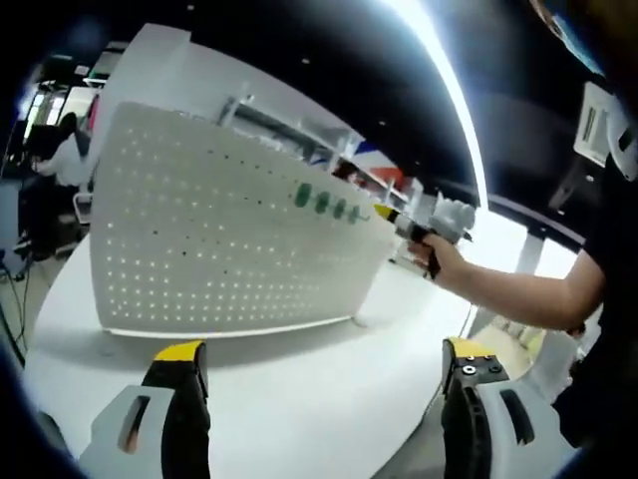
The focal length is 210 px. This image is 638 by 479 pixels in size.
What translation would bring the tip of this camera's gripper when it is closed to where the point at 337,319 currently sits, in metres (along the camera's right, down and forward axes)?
(0.048, 0.181, 0.497)

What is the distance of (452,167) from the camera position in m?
3.591

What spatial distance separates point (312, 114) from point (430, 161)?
260.6 centimetres

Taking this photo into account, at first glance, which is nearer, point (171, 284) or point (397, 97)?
point (171, 284)

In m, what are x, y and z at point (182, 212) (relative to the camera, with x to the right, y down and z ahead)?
(-0.198, -0.046, 0.252)

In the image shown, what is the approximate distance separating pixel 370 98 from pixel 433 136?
125.2 centimetres

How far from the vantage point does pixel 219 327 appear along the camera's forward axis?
0.362 metres

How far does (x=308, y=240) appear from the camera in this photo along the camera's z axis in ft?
1.393

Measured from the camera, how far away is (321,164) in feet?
10.570

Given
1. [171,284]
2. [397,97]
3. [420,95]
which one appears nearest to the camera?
[171,284]

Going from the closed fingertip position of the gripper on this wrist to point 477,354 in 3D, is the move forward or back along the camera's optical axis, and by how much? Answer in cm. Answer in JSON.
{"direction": "back", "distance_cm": 4.9}

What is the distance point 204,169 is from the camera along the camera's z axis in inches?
9.82

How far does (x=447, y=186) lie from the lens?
443.2 cm

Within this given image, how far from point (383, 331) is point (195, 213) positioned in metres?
0.633

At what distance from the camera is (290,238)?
394mm

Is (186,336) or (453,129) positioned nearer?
(186,336)

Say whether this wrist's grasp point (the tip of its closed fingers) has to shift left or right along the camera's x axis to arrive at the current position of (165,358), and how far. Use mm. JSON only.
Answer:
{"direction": "left", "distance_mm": 74}

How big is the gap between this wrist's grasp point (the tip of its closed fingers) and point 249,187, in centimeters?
25.2

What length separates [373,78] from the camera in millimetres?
2033

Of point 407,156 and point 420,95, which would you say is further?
point 407,156

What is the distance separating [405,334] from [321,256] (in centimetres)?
46.0

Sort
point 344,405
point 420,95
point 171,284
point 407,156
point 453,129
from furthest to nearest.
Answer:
point 407,156 > point 453,129 > point 420,95 > point 344,405 > point 171,284

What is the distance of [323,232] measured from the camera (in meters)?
0.440

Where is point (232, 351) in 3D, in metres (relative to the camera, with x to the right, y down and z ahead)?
(-0.174, 0.208, 0.347)

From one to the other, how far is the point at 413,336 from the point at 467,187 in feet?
16.051

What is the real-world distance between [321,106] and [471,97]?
88.73 inches

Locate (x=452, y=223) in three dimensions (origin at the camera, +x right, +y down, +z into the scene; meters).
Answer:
(0.218, -0.036, 0.309)
